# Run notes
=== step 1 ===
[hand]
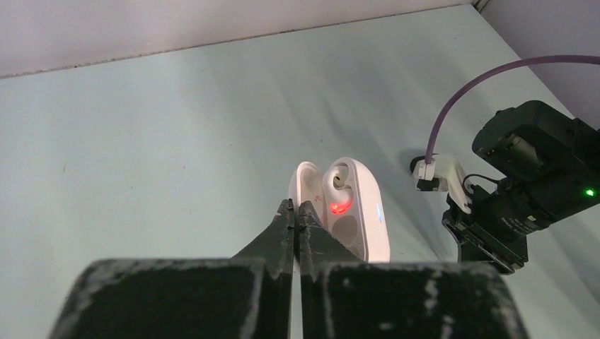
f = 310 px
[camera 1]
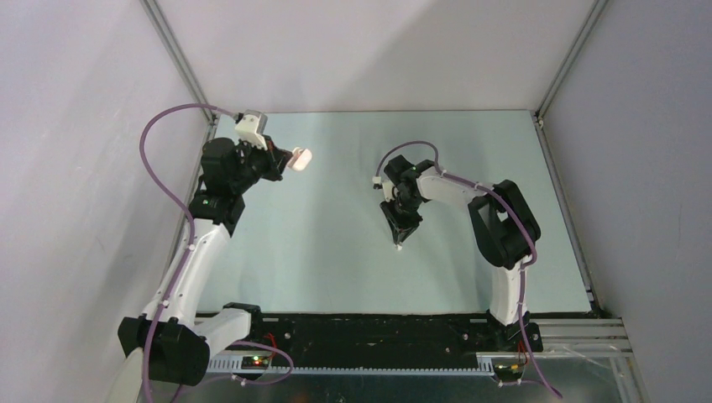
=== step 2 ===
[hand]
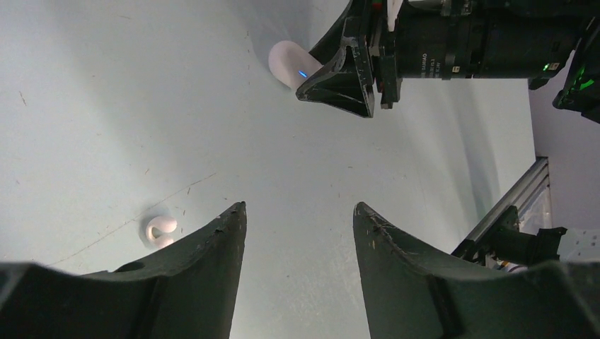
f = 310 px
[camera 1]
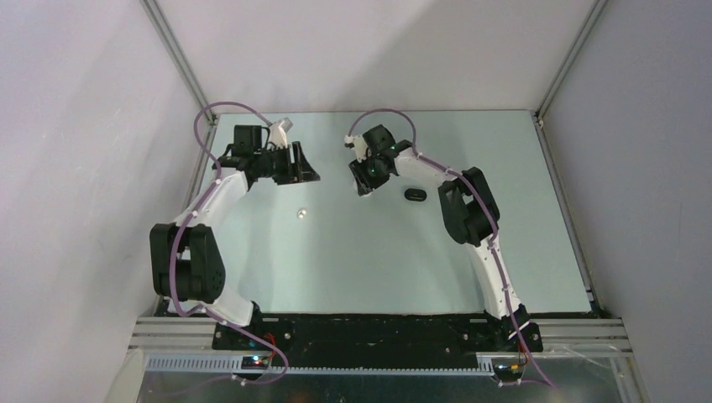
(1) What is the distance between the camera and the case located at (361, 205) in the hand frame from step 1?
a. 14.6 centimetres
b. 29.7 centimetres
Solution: a.
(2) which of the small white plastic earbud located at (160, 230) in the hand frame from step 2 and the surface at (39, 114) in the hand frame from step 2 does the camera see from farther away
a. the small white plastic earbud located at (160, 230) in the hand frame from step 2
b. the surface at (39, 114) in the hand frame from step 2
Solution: a.
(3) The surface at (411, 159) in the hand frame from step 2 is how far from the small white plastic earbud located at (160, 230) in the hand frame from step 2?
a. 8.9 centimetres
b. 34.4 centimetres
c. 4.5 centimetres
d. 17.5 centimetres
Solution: b.
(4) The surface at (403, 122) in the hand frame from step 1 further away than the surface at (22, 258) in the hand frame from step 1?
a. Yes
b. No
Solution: a.
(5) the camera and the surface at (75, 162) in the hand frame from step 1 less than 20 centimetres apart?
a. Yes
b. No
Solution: b.
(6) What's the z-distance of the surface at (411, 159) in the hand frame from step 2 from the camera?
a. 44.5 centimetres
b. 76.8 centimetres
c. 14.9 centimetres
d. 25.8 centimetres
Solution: a.
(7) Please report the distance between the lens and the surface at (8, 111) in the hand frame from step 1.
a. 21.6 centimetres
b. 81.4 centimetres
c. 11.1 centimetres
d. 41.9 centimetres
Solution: d.
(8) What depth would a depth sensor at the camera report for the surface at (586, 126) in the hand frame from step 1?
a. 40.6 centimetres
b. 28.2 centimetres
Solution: b.
